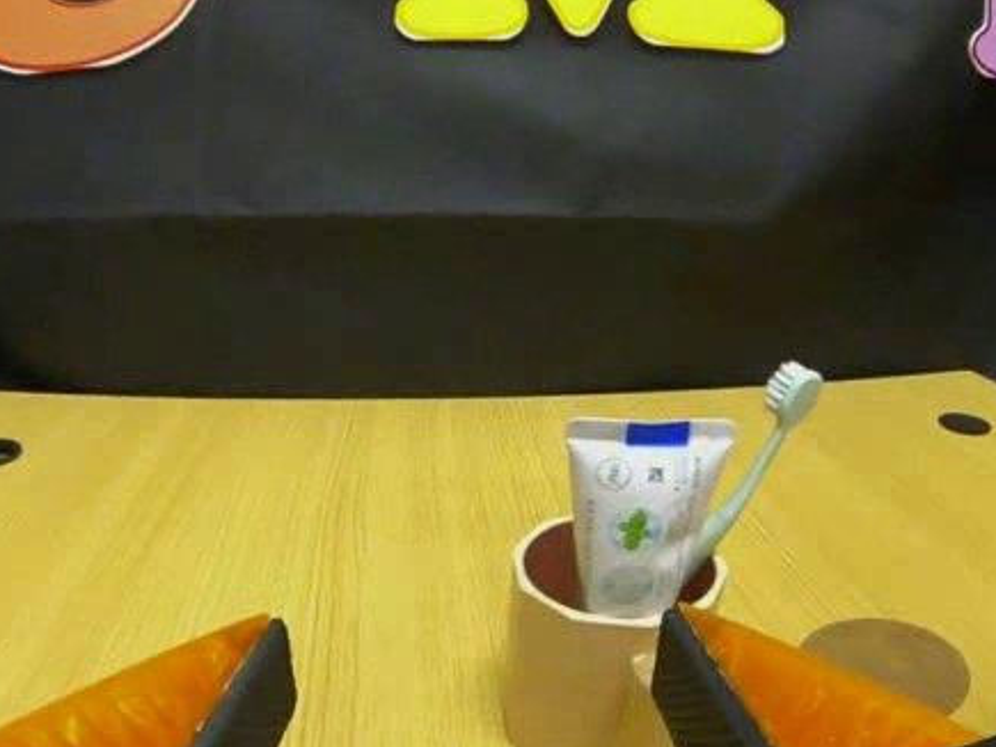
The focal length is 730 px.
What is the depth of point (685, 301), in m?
0.604
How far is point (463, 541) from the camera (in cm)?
39.2
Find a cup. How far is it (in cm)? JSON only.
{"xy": [573, 683], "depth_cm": 21.0}
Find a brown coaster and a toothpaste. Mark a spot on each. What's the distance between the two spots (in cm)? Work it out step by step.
Brown coaster: pixel (889, 649), depth ≈ 27.4 cm
Toothpaste: pixel (644, 466), depth ≈ 18.0 cm
Gap across the image ≈ 19.9 cm
Depth gap = 27.4 - 18.0 = 9.4 cm
Total distance = √(gap across the image² + depth gap²) = √(19.9² + 9.4²) = 22.0 cm
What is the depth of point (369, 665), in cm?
28.4
